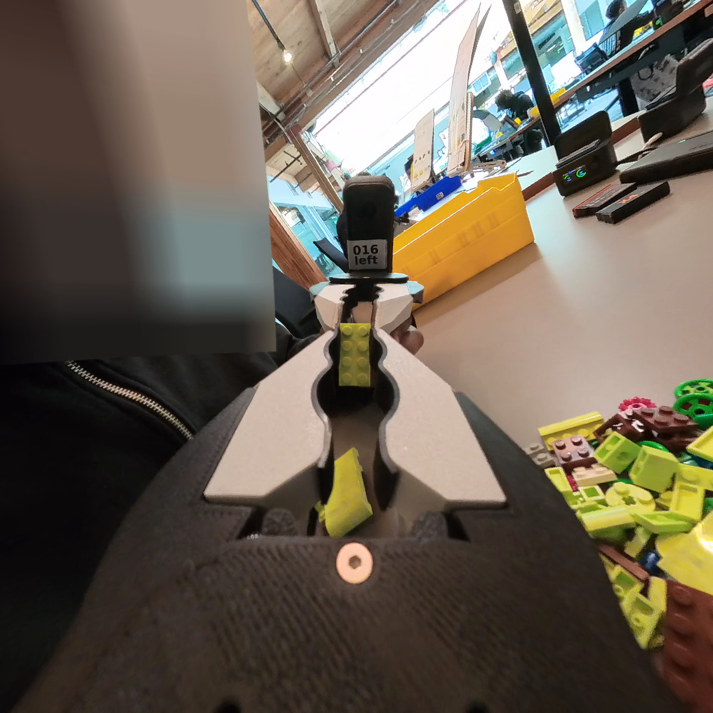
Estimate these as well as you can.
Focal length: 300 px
Compare the depth of the spot at (449, 691) and the spot at (599, 527); which is closer to the camera?
The spot at (449, 691) is nearer.

Compare the depth of the spot at (570, 16) and the spot at (344, 352); which is closer to the camera?
The spot at (344, 352) is nearer.

Compare the depth of the spot at (482, 94) and the spot at (383, 399); which is closer to the camera?
The spot at (383, 399) is nearer.

Could you estimate how far the spot at (317, 26) is from the camera?
Its depth is about 4.095 metres.

Find the real distance, not the image one, between the spot at (599, 527) and the spot at (317, 26).
6.101 metres or so.

